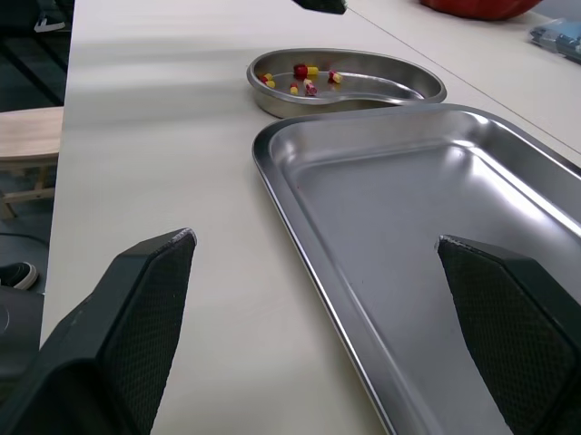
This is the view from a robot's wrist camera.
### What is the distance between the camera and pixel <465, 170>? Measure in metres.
0.274

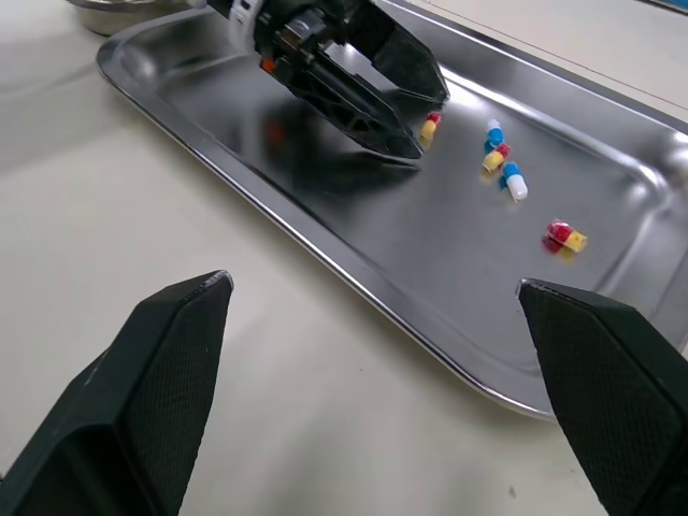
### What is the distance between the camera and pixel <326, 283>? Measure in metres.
0.179

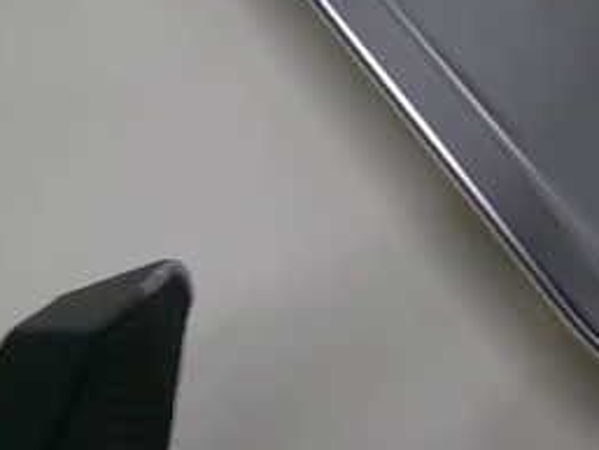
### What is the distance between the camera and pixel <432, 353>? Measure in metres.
0.170

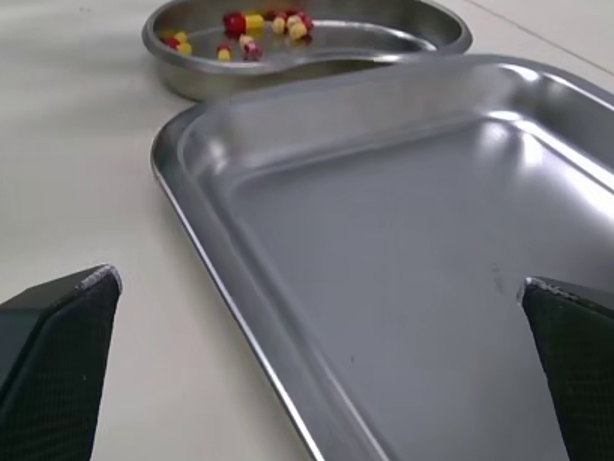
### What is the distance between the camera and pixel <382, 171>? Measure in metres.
0.267

